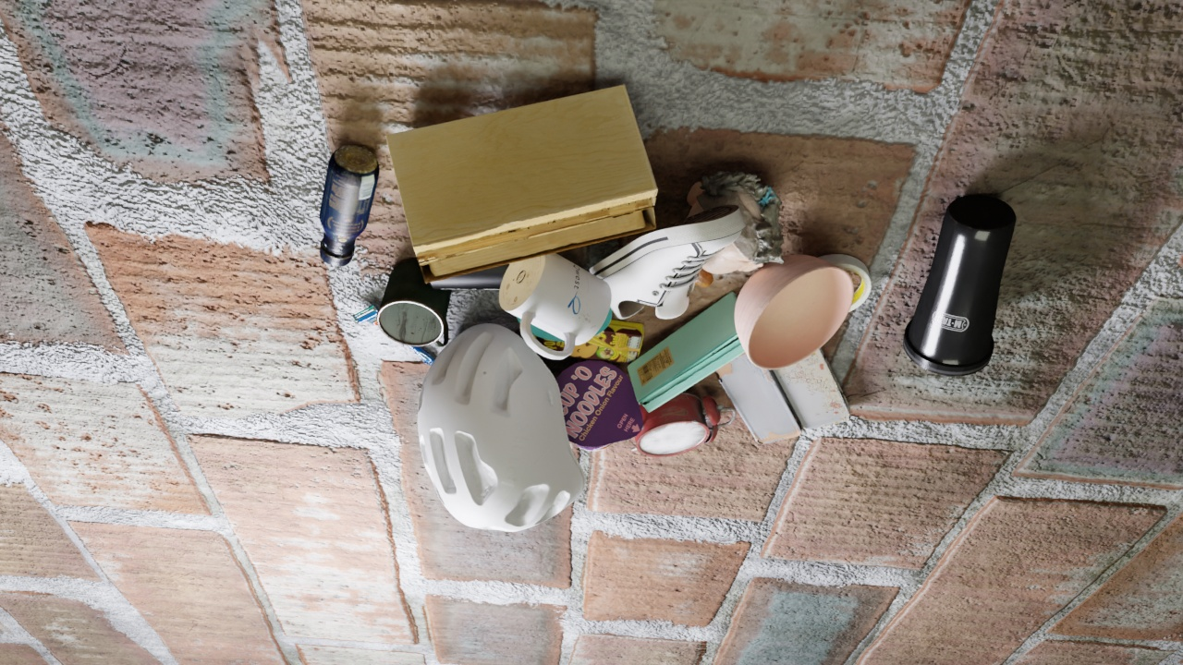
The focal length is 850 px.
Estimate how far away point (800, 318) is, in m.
0.98
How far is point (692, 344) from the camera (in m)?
1.08
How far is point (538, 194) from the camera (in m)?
0.81
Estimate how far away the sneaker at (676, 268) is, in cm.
95.3
